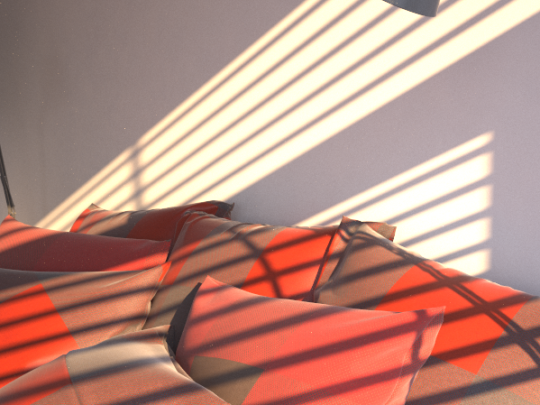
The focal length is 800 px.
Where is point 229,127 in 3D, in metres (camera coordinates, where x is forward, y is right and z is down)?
(2.49, -0.12, -0.22)

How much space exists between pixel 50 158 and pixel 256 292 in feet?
6.47

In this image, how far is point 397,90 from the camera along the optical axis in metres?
1.93

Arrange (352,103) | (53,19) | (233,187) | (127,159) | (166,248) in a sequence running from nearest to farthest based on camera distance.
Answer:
(352,103)
(166,248)
(233,187)
(127,159)
(53,19)

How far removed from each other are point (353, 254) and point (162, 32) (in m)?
1.32

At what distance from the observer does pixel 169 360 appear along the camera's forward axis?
5.28 feet

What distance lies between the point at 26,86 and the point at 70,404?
8.34 ft

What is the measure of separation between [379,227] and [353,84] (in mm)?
412

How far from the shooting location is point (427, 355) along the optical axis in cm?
130

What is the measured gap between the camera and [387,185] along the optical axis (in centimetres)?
197

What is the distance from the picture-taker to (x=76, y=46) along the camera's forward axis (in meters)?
3.25

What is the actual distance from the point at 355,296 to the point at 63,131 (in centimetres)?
214

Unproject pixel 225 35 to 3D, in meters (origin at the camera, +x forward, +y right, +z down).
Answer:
(2.46, -0.13, -0.49)

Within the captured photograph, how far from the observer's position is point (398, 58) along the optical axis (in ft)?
6.28

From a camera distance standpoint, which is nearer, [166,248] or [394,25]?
[394,25]

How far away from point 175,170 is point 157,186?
143mm

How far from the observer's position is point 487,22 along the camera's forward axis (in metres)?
1.71

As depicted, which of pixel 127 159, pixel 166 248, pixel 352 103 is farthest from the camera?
pixel 127 159

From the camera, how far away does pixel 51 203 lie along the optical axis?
3605 millimetres

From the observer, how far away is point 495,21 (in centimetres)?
169

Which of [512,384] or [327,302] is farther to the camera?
[327,302]

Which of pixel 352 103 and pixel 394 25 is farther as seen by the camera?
pixel 352 103

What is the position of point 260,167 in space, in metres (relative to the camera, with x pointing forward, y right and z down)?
(2.38, -0.03, -0.10)
